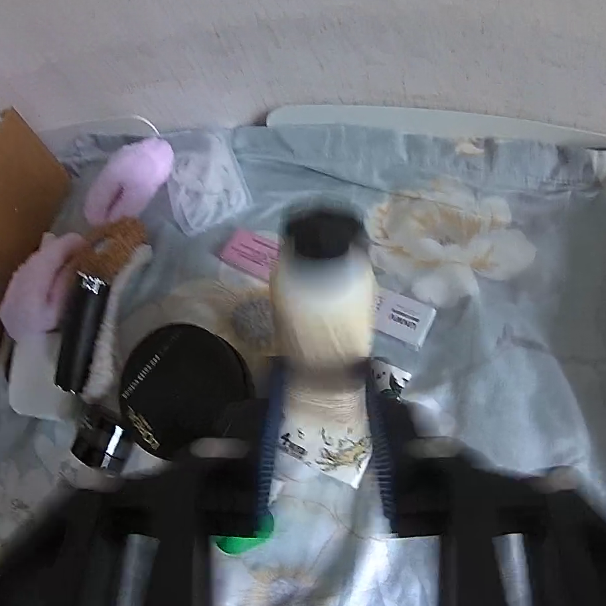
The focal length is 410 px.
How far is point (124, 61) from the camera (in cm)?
25.3
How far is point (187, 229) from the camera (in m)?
0.27
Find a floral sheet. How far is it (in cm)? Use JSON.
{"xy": [567, 271], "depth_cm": 20.8}
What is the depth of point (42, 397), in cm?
20.6
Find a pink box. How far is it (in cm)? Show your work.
Position in the image: (249, 253)
Edge pixels: (242, 271), (259, 235)
Size in pixels = √((259 − 242)² + (271 − 235)²) = 40 px
True size ≈ 2.5 cm
Depth = focal length × true size ÷ size in pixels = 410 × 2.5 ÷ 40 = 25.6 cm
